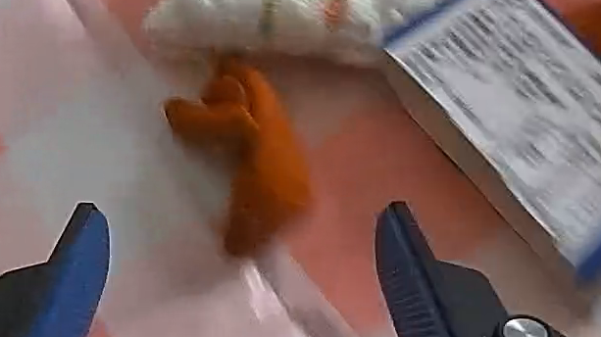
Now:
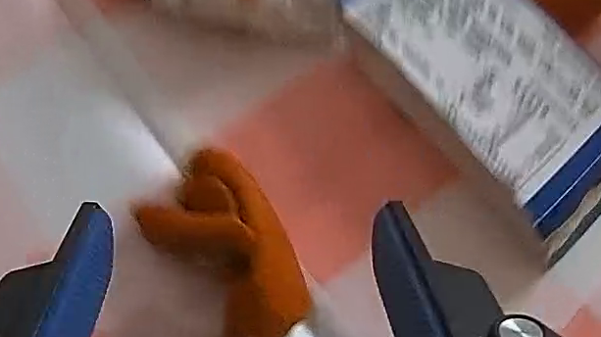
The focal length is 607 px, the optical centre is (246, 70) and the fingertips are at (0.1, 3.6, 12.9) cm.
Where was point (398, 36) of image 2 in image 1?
[445, 81]
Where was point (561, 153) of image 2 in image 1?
out of view
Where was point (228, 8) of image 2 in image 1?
[268, 50]
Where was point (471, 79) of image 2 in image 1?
[519, 127]
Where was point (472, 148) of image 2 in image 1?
[519, 199]
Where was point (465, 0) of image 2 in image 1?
[513, 41]
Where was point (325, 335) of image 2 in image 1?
out of view
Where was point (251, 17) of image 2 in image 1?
[292, 58]
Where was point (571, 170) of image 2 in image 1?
out of view
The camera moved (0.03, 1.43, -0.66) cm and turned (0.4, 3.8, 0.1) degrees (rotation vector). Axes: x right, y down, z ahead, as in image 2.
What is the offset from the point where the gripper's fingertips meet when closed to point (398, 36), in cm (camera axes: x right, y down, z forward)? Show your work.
In image 1: (445, 81)
Lens distortion: small
Without the rotation = (445, 81) rotated by (-0.4, -3.8, -0.1) degrees = (401, 85)
Parallax in y = 85 - 36 = 49 px
Pixels from centre = 85 - 70 = 15 px
Depth = (focal length · move down - pixels from centre · move ahead) / parallax = (607 · 1.43 - 15 · (-0.66)) / 49 = (868.01 - (-9.9)) / 49 = 877.91 / 49 = 17.9 cm
Right of the camera = (x - centre x) · depth / focal length = (398 - 246) · 17.9 / 607 = 4.5 cm
Down from the camera = (y - centre y) · depth / focal length = (36 - 70) · 17.9 / 607 = -1.0 cm
From the fingertips = (right, down, depth) - fingertips = (4.5, -1.0, 17.9) - (0.1, 3.6, 12.9) = (4.4, -4.6, 5.0) cm
Between the fingers? no
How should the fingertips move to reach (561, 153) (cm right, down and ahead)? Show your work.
In image 1: out of view, so can't triangulate
Depth ≈ 15.6 cm
Right of the camera ≈ 9.0 cm
Down from the camera ≈ 2.4 cm
From the fingertips = (right, down, depth) - fingertips = (9.0, 2.4, 15.6) - (0.1, 3.6, 12.9) = (8.9, -1.2, 2.7) cm
Between the fingers? no
